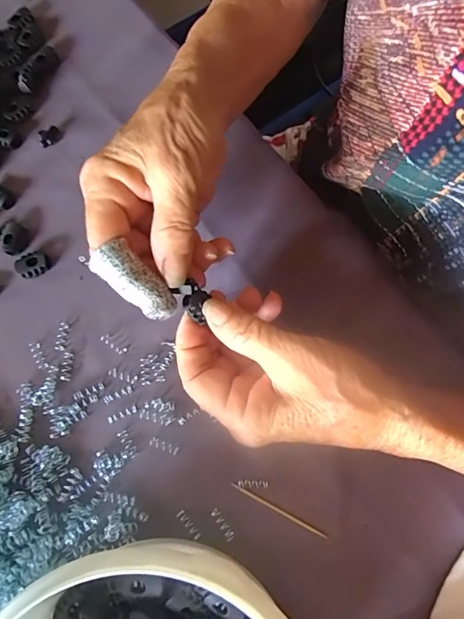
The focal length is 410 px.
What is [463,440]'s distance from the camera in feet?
0.652

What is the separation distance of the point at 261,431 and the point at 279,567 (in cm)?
9.2

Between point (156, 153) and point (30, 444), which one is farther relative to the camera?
point (30, 444)

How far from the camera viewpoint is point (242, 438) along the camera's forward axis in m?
0.206

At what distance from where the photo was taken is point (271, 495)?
0.247 meters

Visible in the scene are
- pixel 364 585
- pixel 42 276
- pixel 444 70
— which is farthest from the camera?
pixel 42 276

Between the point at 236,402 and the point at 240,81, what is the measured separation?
19.3 cm

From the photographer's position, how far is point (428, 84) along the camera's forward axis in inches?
8.04

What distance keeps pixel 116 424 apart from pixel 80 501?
0.048m

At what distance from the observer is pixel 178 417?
0.259 meters

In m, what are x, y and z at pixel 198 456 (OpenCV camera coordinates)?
(-0.021, 0.091, 0.256)

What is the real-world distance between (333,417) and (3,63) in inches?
14.08

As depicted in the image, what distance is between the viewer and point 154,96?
21.3cm

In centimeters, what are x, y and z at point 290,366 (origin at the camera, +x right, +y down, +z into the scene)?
(2.8, 2.8, 19.9)

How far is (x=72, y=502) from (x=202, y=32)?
11.19 inches

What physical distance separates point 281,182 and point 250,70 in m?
0.076

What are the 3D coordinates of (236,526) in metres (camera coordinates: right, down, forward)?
(0.003, 0.126, 0.239)

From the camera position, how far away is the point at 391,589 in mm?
234

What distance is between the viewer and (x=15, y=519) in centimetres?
23.6

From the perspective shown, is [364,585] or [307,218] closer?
[364,585]

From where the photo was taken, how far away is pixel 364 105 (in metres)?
0.258

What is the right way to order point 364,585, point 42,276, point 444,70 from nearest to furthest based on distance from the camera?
point 444,70
point 364,585
point 42,276
